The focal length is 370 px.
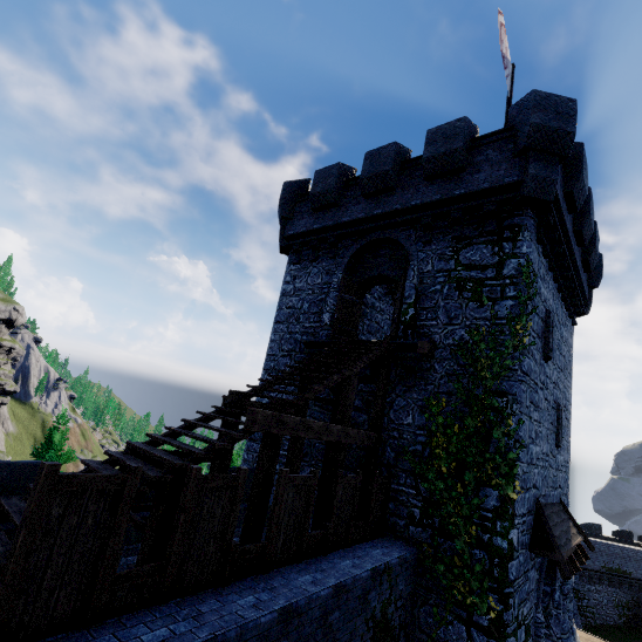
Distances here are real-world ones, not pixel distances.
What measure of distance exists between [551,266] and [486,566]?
30.8ft

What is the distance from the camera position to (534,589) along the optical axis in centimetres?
1065

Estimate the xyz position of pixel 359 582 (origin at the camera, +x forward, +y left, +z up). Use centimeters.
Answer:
(718, -73, -502)

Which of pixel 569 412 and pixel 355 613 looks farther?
pixel 569 412

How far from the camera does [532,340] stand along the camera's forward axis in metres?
10.9

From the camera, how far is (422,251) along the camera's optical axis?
12.9m

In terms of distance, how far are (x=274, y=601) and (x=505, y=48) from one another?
56.6 feet

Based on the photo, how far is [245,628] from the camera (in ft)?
15.5

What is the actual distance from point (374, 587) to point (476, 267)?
28.9 feet

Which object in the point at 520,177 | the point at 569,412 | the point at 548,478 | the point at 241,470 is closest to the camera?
the point at 241,470

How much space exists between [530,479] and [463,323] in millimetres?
4570

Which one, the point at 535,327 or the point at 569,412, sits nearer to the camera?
the point at 535,327

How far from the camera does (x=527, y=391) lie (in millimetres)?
10318

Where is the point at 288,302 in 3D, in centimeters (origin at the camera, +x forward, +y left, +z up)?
(1617, 140, 80)

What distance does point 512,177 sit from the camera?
11.2 m

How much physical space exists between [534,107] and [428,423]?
951 centimetres

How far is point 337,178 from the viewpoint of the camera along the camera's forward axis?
15402mm

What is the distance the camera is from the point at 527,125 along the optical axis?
1091 cm

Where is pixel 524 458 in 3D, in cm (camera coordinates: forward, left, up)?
(989, -527, -356)

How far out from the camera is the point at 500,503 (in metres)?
9.22

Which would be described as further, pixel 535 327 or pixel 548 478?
pixel 548 478

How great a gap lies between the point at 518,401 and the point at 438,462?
262 cm

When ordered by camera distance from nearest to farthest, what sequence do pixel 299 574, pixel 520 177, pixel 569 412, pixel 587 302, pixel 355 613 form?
pixel 299 574
pixel 355 613
pixel 520 177
pixel 569 412
pixel 587 302
